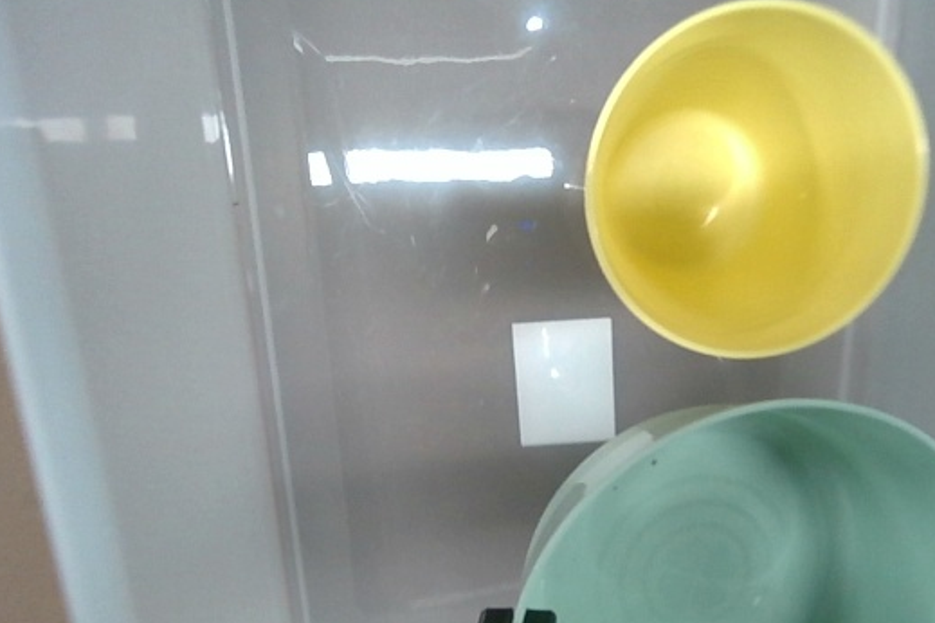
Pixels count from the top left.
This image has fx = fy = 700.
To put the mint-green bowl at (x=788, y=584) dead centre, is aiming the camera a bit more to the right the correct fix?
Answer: yes
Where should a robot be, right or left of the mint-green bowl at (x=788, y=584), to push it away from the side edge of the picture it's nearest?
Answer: right
